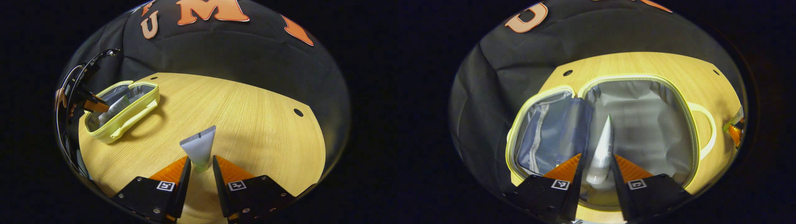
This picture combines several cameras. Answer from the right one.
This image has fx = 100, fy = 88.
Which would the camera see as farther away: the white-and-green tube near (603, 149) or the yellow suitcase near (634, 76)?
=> the yellow suitcase
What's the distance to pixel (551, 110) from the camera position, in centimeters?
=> 27 centimeters
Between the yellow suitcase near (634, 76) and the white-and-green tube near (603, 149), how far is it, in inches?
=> 7 inches
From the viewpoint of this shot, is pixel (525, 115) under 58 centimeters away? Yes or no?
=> yes
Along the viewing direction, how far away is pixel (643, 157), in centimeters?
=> 16 centimeters
